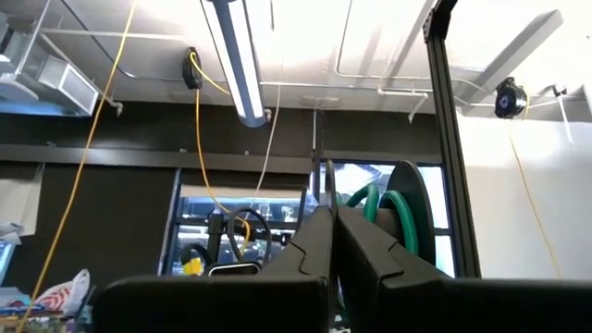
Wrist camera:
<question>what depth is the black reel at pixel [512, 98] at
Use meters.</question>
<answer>2.53 metres.</answer>
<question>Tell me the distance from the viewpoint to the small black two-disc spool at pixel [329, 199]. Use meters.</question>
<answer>0.11 metres.</answer>
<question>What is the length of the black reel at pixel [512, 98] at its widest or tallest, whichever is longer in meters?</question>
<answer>0.36 metres.</answer>
